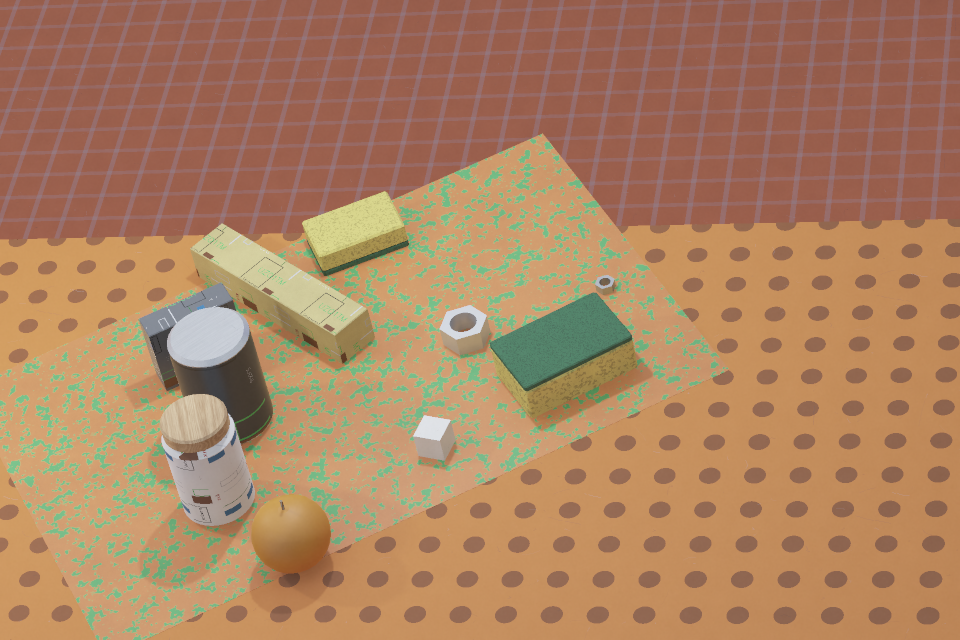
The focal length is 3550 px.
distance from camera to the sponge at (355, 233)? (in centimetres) 330 cm
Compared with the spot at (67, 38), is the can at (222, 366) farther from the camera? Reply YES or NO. NO
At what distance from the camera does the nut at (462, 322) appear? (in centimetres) 321 cm
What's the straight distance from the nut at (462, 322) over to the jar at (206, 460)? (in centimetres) 31 cm
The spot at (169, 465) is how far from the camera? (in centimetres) 306 cm
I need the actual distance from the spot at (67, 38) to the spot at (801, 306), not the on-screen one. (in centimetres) 195 cm
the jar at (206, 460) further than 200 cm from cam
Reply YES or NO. YES
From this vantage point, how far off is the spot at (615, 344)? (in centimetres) 312 cm
